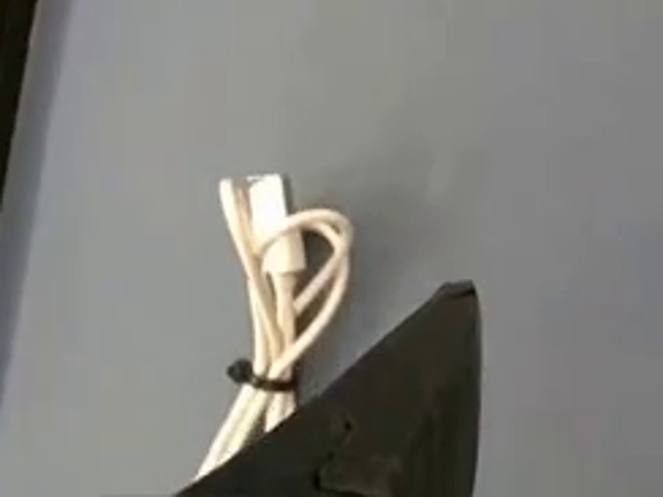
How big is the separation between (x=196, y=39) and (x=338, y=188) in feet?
0.23

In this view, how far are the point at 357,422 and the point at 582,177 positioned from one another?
16.2 cm

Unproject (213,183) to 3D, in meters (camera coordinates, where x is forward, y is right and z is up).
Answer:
(0.279, -0.034, 0.020)

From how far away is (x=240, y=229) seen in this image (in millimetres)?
254

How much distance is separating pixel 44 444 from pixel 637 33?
22.8 centimetres

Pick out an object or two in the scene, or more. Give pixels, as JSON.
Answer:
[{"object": "white cable", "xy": [275, 308]}]

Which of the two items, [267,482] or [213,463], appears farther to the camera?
[213,463]

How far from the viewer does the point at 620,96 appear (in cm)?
21.2

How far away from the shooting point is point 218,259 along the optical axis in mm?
278

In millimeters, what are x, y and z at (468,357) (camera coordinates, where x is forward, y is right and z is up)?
(90, 14, -11)

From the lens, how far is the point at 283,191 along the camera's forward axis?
0.25 metres

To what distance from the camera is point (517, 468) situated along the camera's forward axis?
0.751 feet

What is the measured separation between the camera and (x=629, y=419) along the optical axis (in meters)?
0.21

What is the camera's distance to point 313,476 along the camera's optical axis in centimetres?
6.4

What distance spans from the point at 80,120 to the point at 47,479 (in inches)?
4.58

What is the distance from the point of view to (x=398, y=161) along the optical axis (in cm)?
24.6

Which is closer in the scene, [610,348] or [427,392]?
[427,392]

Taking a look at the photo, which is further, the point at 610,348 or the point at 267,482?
the point at 610,348
